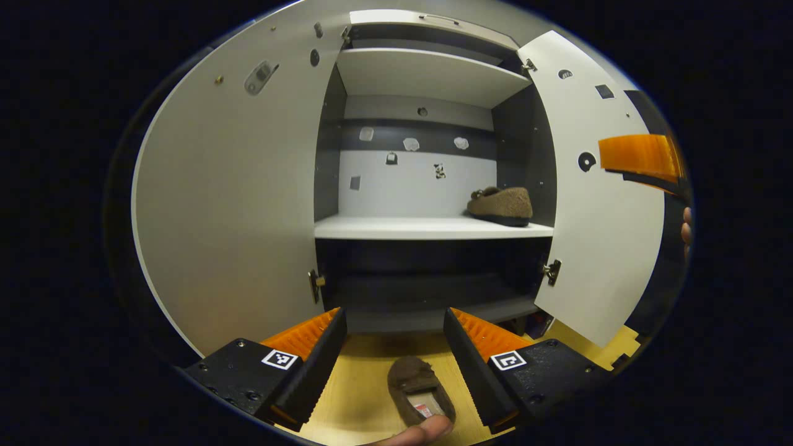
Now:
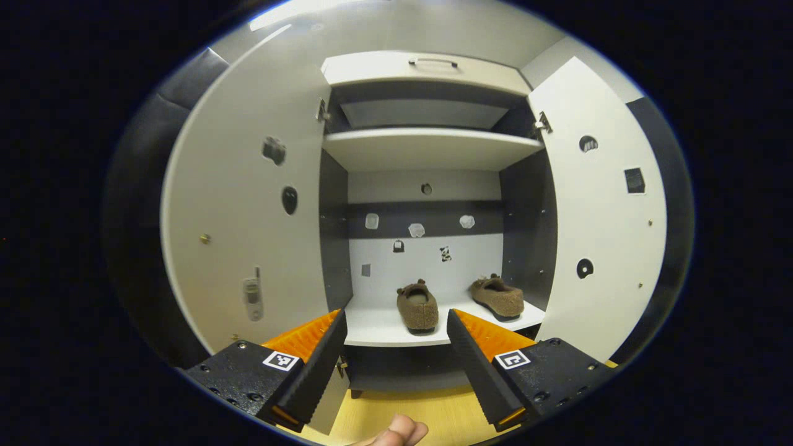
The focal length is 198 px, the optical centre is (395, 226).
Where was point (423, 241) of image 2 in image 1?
[417, 156]
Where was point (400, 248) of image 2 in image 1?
[393, 160]
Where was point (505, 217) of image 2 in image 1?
[498, 144]
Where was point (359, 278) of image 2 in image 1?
[346, 191]
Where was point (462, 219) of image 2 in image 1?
[456, 140]
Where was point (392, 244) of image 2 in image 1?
[385, 157]
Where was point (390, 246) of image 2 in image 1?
[383, 158]
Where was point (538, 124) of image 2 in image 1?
[525, 66]
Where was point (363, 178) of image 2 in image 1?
[361, 99]
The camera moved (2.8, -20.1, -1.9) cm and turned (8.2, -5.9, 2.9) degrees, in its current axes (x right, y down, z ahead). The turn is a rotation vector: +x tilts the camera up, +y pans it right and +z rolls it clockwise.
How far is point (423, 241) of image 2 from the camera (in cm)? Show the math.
Match in image 1: (417, 156)
Lens distortion: too large to triangulate
Depth by eye ≈ 57.2 cm
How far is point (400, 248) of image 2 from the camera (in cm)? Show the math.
Match in image 1: (393, 160)
Lens distortion: too large to triangulate
Depth by eye ≈ 57.4 cm
